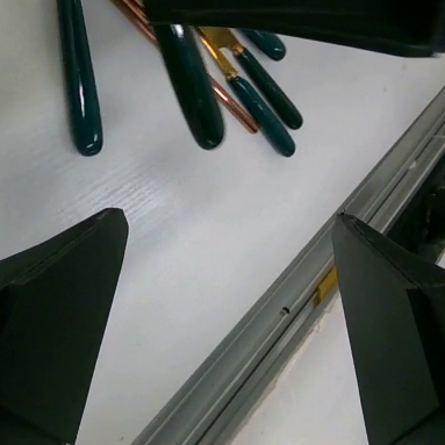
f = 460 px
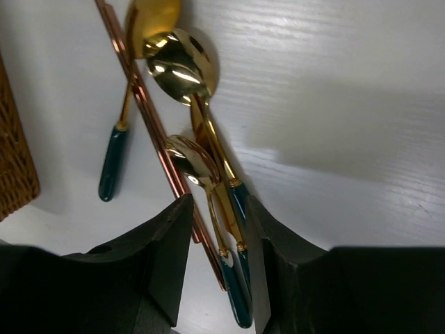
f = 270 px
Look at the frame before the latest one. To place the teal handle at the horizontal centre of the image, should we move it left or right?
right
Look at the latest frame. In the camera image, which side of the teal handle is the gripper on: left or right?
right
